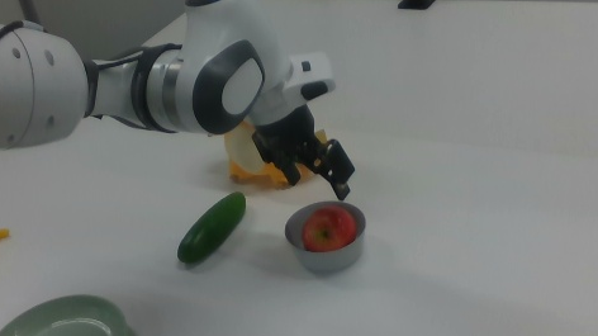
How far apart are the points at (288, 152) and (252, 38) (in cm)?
20.9
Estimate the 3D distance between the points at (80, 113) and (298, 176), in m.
0.477
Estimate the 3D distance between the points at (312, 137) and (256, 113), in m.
0.093
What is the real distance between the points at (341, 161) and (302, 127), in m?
0.069
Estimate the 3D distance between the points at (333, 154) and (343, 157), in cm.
1.9
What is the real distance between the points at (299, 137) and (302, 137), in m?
0.004
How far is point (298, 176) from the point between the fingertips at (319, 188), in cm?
4.4
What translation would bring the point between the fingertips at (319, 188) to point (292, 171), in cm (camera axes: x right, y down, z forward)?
-3.8, -2.3, 1.7
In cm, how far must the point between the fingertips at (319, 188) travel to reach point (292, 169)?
5.0
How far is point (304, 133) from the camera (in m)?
0.981
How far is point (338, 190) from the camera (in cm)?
103.4
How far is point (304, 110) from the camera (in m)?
0.975
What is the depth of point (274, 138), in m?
0.975
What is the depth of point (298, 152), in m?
1.011
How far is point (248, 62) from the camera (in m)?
0.853
